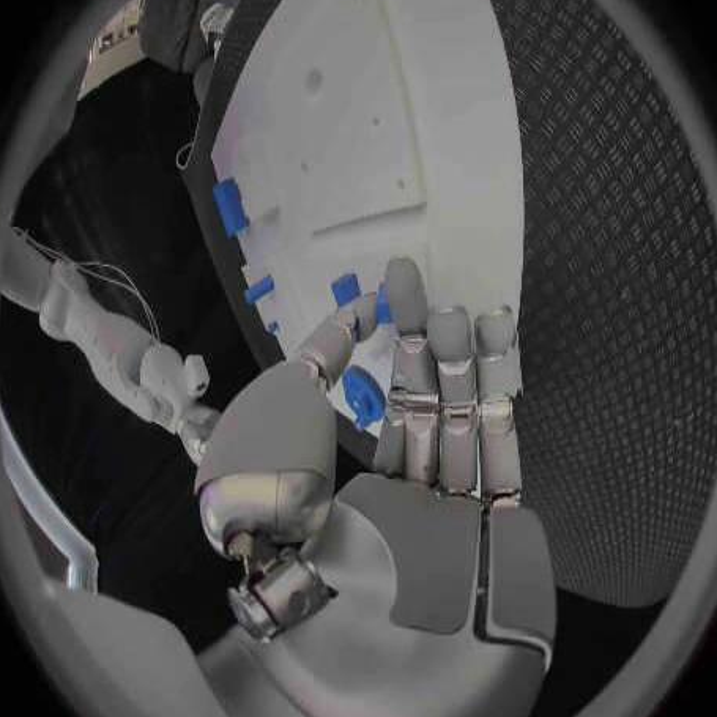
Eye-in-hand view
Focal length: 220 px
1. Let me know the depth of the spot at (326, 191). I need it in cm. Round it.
13
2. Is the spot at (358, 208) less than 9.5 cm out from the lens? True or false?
False.
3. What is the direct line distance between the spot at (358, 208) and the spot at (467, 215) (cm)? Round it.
7
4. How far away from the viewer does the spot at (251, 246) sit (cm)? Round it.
28
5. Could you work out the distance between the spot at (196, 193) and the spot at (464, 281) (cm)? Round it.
64
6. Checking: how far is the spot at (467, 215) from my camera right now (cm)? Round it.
9
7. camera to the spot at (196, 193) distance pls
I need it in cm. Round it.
39
